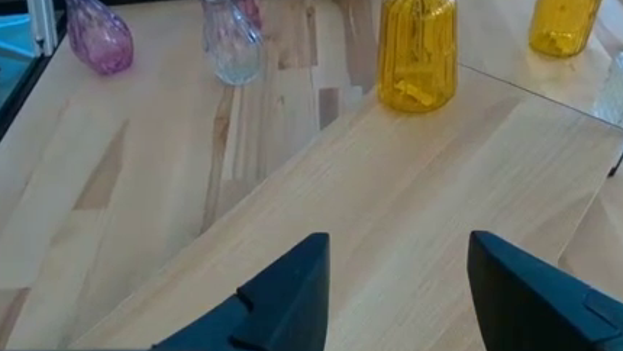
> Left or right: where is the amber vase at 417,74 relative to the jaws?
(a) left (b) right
b
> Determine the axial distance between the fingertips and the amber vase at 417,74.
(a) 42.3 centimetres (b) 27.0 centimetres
b
